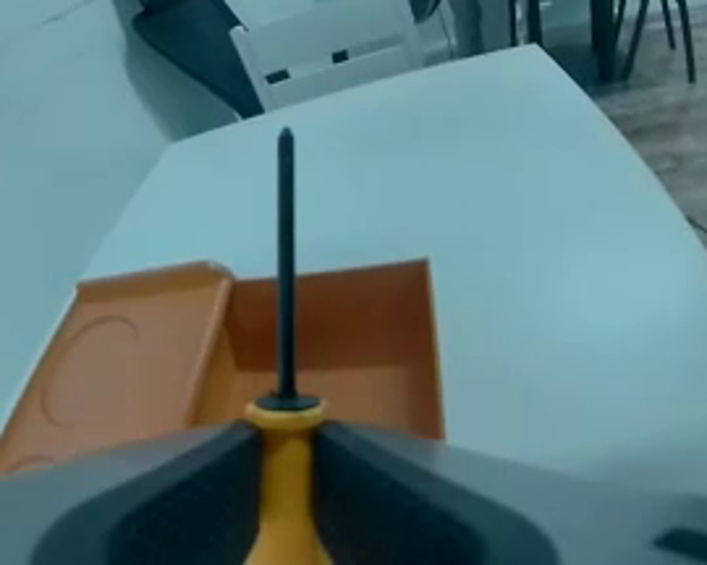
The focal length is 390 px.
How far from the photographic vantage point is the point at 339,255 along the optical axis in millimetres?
322

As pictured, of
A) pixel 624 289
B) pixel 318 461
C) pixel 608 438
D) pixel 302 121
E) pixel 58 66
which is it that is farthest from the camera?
pixel 58 66

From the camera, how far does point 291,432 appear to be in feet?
0.336

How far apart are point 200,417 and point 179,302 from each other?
0.077 m

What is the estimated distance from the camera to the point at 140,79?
87.3cm

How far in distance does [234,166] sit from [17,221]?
1.431ft

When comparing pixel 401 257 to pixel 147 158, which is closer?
pixel 401 257

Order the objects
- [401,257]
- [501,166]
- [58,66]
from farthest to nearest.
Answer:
[58,66] → [501,166] → [401,257]

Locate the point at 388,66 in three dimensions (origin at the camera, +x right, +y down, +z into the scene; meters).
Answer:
(0.081, -0.427, 0.719)

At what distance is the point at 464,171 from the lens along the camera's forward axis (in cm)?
34.7

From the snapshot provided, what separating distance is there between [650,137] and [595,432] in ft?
5.832

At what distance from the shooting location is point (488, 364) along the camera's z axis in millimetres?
232

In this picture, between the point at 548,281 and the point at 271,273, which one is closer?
the point at 548,281

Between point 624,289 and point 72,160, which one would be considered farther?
point 72,160

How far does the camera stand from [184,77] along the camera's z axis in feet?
3.558

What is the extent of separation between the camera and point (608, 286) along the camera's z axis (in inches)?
9.36

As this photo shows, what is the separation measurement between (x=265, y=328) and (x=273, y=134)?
0.346 m

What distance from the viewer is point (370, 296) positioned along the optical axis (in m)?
0.236

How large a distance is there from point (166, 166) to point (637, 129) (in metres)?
1.825

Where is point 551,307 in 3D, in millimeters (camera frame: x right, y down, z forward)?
(124, 17, 242)

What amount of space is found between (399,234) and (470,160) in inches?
4.22

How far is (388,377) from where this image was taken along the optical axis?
23.9cm

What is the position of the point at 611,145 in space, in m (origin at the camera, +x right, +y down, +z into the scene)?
(0.232, -0.114, 0.313)
